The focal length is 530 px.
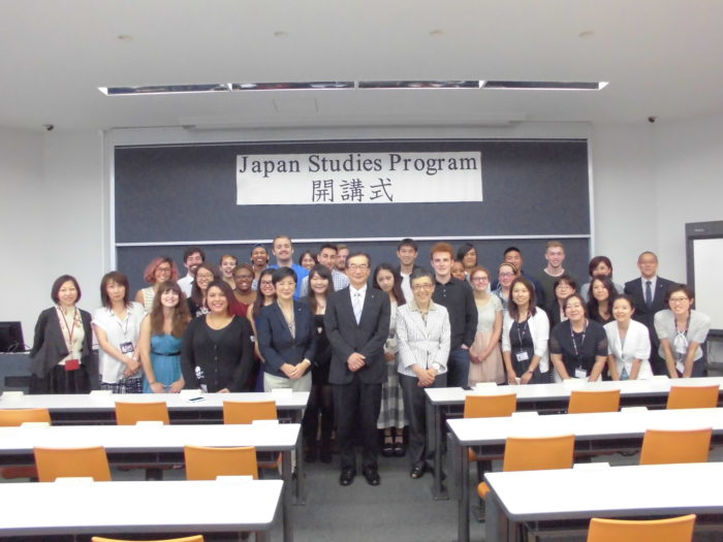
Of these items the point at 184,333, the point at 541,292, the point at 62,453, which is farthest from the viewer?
the point at 541,292

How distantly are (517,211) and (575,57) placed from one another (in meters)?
2.18

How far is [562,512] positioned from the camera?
174cm

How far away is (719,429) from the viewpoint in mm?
2516

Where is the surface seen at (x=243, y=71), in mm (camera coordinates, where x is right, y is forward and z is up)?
(-1037, 4680, 1748)

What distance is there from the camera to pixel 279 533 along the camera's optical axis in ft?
10.1

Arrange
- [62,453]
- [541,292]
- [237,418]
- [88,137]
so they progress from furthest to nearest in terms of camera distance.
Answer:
[88,137], [541,292], [237,418], [62,453]

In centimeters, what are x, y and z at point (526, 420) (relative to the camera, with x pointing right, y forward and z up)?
(85, 274, -77)

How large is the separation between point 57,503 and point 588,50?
15.1ft

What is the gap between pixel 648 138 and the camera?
662cm

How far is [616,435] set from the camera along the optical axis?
2525mm

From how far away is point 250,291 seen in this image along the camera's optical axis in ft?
14.7

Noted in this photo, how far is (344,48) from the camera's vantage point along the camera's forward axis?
167 inches

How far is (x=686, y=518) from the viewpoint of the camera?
5.17ft

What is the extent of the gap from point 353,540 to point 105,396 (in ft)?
6.09

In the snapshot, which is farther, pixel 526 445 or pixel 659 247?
pixel 659 247

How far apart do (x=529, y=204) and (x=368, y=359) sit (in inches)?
145

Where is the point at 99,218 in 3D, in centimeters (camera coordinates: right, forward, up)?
(-316, 644, 64)

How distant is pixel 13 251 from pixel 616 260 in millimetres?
7222

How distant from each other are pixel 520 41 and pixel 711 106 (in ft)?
10.5

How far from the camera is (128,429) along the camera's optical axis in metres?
2.72

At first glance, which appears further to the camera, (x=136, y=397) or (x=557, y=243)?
(x=557, y=243)

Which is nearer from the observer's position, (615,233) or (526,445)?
(526,445)
